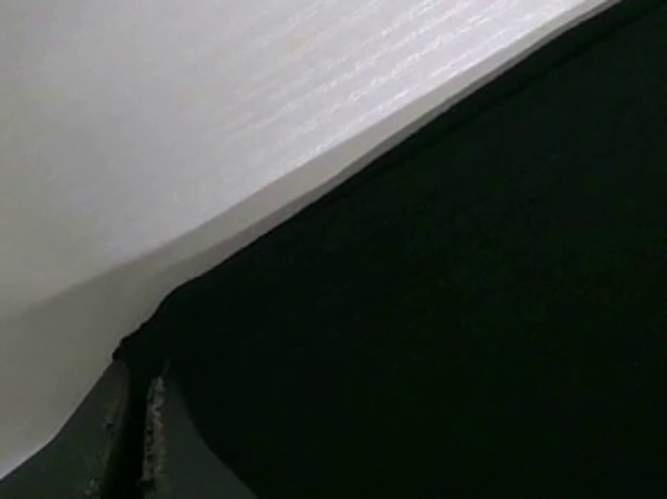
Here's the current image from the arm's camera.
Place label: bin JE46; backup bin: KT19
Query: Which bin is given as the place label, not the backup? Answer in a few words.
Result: JE46
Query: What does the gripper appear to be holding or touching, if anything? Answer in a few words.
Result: dark, fabric-like material
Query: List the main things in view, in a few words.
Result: black fabric-like material, pale surface, gripper fingers
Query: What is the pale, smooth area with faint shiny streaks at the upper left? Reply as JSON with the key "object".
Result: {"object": "pale flat surface"}
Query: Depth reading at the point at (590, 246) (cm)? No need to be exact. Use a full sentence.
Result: The camera's distance to the point at (590, 246) comes out to 18 centimeters.
